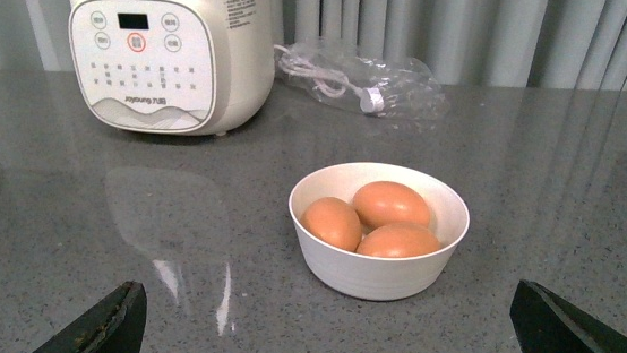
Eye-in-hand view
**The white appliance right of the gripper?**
no

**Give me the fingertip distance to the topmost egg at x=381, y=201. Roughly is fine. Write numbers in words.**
twenty-three centimetres

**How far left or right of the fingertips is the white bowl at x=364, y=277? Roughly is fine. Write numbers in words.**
right four centimetres

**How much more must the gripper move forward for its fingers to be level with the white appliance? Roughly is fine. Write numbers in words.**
thirty-six centimetres

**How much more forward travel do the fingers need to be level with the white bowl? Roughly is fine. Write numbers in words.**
thirteen centimetres

